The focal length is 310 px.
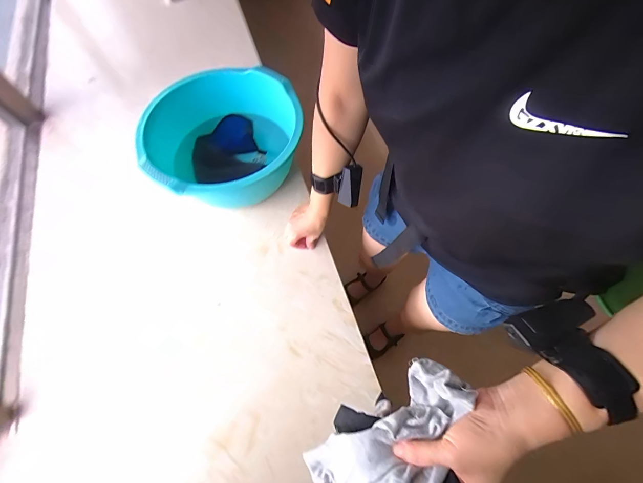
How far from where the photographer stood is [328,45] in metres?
0.377

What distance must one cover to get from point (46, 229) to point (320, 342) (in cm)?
74.1

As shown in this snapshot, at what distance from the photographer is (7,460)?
1.755 ft

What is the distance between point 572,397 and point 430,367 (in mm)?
110

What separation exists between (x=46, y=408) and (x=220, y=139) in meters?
0.671

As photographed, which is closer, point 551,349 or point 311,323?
point 551,349

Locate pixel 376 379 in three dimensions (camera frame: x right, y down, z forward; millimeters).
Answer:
(103, 261, 578)

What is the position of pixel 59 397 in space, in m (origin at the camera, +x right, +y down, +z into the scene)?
(-0.509, 0.302, 0.595)

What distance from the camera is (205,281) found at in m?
1.342

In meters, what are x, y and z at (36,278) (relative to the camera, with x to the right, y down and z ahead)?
(-0.630, 0.082, 0.677)

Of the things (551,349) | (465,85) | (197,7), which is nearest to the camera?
(465,85)

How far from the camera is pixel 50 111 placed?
879 millimetres

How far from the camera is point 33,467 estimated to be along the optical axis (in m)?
0.548

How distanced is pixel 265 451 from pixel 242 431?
5.4 cm

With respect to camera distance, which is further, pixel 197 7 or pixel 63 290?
pixel 197 7

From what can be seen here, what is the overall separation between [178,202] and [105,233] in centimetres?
39.4

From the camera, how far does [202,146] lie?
788 millimetres

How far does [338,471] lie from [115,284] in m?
1.013

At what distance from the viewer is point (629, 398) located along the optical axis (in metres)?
0.235

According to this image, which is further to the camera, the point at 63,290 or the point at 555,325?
the point at 63,290

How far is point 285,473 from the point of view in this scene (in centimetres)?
52.0

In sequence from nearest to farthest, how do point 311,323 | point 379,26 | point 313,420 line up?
point 379,26 → point 313,420 → point 311,323

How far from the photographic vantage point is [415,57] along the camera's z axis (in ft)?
0.680
